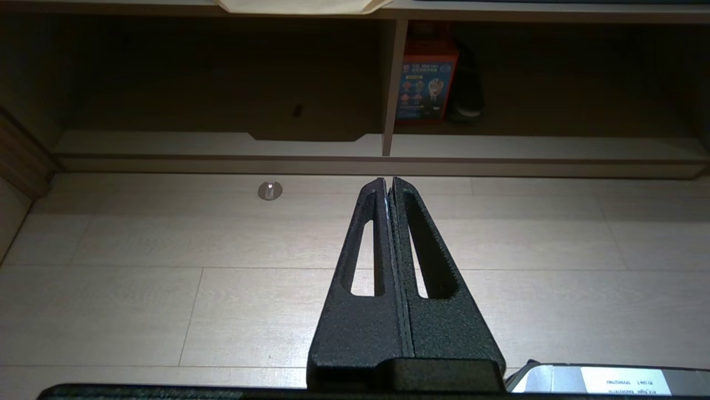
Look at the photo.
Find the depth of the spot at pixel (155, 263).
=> 0.774 m
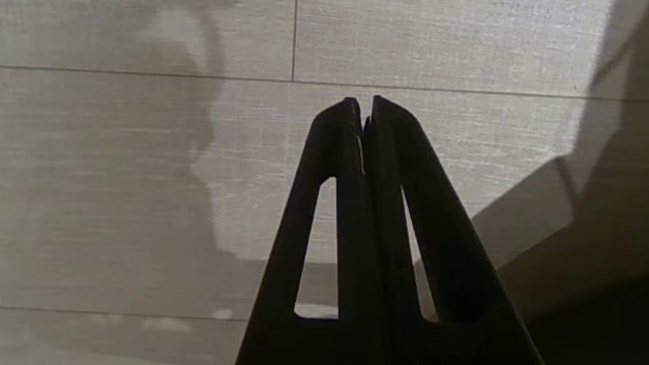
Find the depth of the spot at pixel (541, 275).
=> 0.506 m
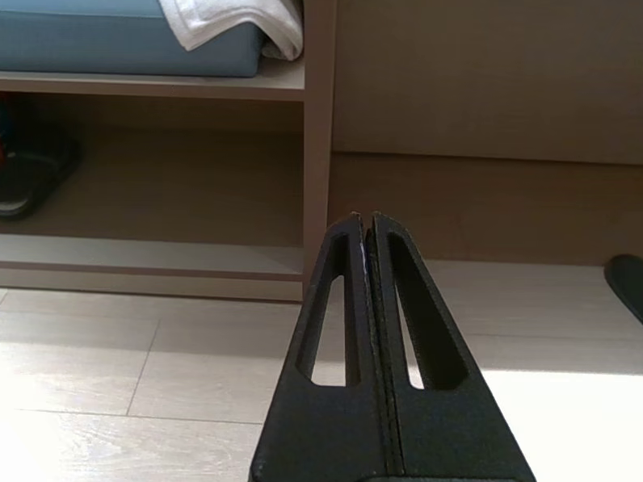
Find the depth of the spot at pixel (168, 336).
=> 0.925 m
